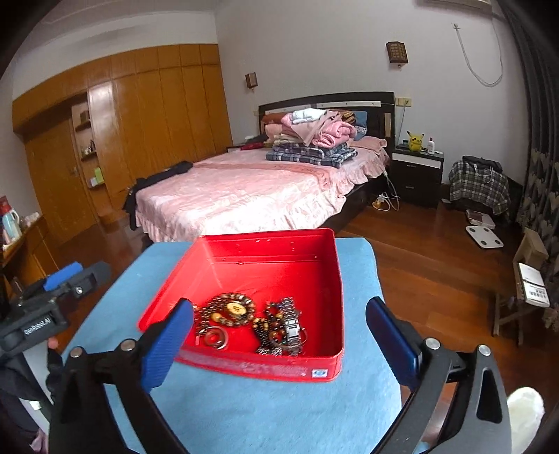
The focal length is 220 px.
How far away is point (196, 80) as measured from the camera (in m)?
2.642

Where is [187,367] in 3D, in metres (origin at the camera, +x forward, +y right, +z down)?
(0.229, -0.123, 0.172)

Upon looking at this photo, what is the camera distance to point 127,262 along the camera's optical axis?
1562 mm

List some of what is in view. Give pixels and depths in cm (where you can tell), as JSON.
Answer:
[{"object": "bed", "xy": [245, 196], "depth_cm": 91.8}, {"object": "coiled brown bead bracelet", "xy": [232, 309]}, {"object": "reddish ring-shaped pendant", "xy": [214, 337]}, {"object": "metal-link watch band", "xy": [292, 323]}]

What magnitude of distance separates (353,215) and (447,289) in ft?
2.948

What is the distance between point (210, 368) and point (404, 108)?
240.0cm

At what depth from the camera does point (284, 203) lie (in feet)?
3.140

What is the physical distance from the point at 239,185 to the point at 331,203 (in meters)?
0.518

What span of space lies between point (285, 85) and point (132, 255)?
2724 mm

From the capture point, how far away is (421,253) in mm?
1113

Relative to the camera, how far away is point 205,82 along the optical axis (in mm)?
2765

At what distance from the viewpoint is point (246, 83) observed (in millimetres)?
2661

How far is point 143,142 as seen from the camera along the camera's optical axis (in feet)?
7.963

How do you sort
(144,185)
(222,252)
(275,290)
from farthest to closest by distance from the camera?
(144,185), (222,252), (275,290)

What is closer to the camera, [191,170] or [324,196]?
[324,196]

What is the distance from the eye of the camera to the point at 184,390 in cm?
19.9

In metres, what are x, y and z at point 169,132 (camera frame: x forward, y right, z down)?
(2.685, -1.677, -1.617)
